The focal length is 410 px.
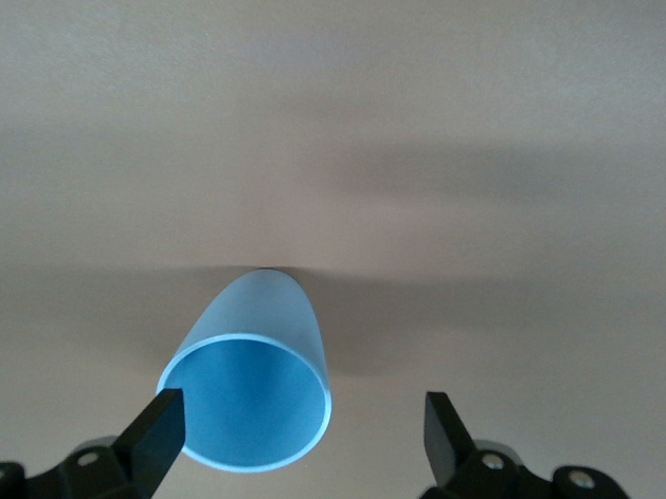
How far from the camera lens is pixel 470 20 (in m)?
0.226

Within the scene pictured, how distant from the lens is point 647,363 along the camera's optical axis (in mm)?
307

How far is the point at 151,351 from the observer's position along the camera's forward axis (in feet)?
0.960

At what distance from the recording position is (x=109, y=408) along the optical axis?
308mm

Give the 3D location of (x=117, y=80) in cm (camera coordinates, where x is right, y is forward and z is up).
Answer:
(-12.3, 23.1, 9.6)

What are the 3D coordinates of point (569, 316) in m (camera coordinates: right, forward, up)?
(0.170, 0.291, -0.048)

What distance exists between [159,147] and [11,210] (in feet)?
0.344

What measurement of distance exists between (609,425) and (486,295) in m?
0.166

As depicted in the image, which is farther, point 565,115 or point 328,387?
point 565,115

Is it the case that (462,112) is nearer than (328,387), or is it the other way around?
(328,387)

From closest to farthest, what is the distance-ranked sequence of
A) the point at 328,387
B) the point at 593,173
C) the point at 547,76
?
the point at 328,387 < the point at 547,76 < the point at 593,173

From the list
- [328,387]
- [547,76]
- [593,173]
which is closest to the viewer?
[328,387]

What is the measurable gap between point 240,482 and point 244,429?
0.150 m

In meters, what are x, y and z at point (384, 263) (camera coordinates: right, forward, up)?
(0.035, 0.274, -0.010)

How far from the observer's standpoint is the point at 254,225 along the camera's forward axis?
26.3cm

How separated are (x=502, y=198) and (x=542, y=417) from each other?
18.7 centimetres

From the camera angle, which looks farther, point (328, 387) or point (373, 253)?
point (373, 253)

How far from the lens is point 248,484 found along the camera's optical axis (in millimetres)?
338

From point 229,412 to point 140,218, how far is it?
0.132m

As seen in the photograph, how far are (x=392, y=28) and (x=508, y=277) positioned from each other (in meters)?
0.176

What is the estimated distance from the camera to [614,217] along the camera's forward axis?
26.7 centimetres

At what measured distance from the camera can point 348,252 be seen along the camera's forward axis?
0.887 ft

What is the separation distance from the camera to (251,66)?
0.758ft
